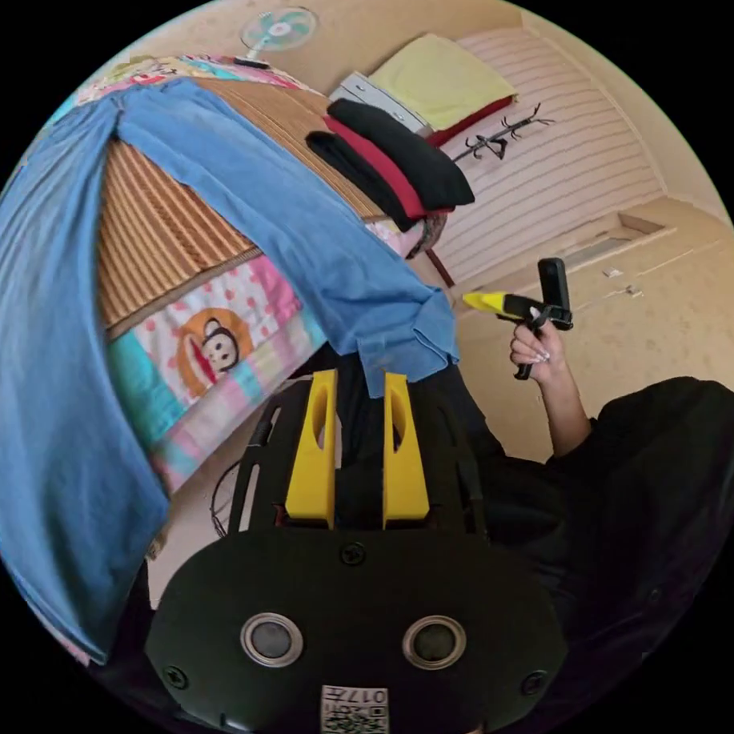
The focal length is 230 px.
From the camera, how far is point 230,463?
87.4 centimetres

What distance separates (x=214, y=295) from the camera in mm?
222

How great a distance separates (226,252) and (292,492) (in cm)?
29.6

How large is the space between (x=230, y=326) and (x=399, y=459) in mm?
254

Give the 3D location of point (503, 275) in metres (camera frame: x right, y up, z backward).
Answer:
(1.540, 1.041, -2.166)

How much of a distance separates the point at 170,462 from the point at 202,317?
7.00 inches

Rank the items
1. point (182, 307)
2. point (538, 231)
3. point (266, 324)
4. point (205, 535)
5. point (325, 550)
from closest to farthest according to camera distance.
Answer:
1. point (325, 550)
2. point (182, 307)
3. point (266, 324)
4. point (205, 535)
5. point (538, 231)

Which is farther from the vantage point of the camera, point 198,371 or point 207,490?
point 207,490

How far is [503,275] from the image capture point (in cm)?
217.1

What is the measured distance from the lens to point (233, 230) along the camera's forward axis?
0.24 metres

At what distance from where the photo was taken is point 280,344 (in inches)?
12.26

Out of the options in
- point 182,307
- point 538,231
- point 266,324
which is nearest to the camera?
point 182,307

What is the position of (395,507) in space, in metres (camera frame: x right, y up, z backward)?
(0.009, -0.043, -0.061)

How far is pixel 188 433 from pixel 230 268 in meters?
0.21

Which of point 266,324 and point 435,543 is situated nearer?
point 435,543

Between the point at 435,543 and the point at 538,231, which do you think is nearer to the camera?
the point at 435,543

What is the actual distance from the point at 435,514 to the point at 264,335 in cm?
29.0

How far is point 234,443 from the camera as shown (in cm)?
89.7

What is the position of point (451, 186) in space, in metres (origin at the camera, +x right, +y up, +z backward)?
(0.220, 0.472, -0.458)

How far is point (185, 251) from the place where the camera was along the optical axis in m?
0.20

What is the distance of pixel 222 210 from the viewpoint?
8.90 inches

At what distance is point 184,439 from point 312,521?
0.26 m

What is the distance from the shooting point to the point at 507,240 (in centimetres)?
196.7
